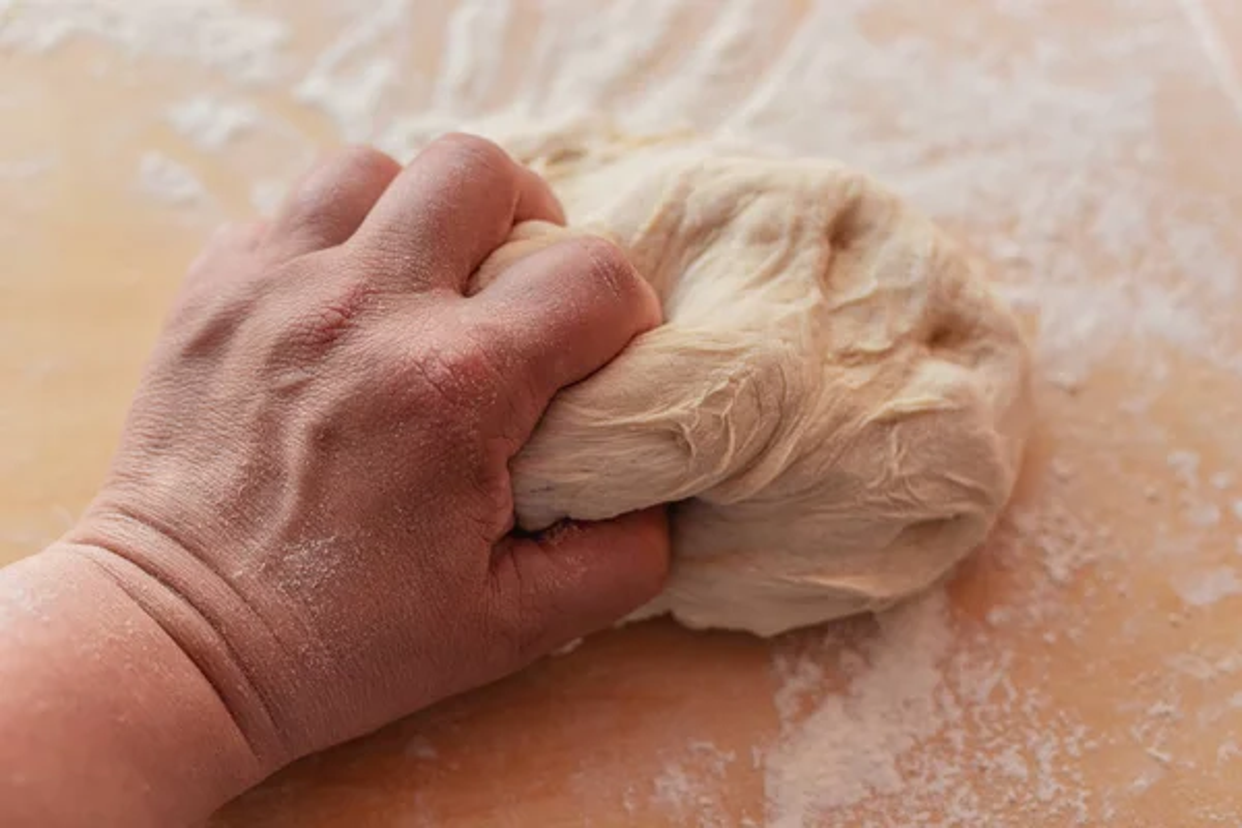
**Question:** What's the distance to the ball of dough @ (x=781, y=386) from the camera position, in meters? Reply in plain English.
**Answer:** Looking through the camera, the ball of dough @ (x=781, y=386) is about 0.480 m away.

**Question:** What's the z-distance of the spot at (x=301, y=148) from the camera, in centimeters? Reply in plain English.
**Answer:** In camera coordinates, the spot at (x=301, y=148) has a depth of 61.8 cm.

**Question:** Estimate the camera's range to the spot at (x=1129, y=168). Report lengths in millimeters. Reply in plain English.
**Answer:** In camera coordinates, the spot at (x=1129, y=168) has a depth of 616 mm.

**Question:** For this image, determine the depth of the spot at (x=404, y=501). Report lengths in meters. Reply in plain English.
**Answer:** The spot at (x=404, y=501) lies at roughly 0.459 m from the camera.

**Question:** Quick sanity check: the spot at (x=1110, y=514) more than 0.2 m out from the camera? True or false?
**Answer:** True.

